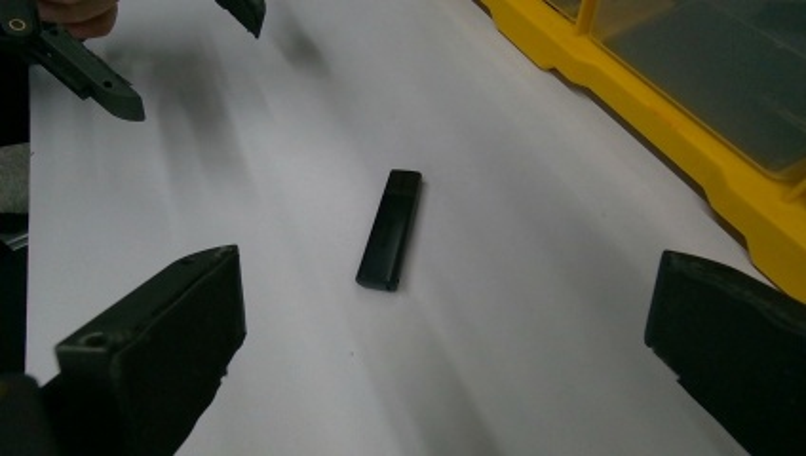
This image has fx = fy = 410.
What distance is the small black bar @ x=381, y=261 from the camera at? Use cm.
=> 18.0 cm from the camera.
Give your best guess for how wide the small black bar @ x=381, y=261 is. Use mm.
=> roughly 17 mm
